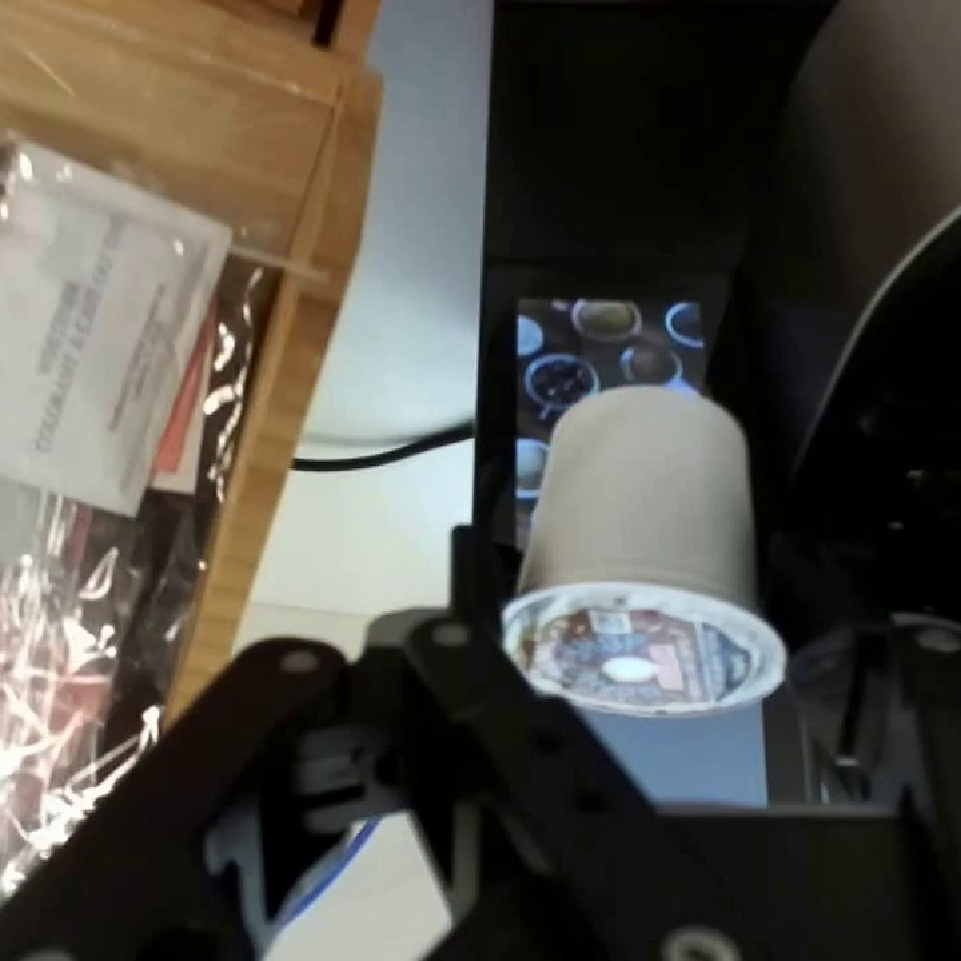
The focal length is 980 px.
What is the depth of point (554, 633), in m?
0.16
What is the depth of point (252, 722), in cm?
10.5
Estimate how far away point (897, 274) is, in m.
0.20
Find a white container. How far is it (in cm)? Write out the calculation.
Position in the image: (638, 635)
Edge pixels: (597, 395), (658, 715)
Span in the image = sqrt((658 - 597)^2 + (715 - 395)^2) = 326 px
True span: about 5.8 cm
Depth = focal length * true span / span in the image = 980 * 5.8 / 326 = 17.4 cm
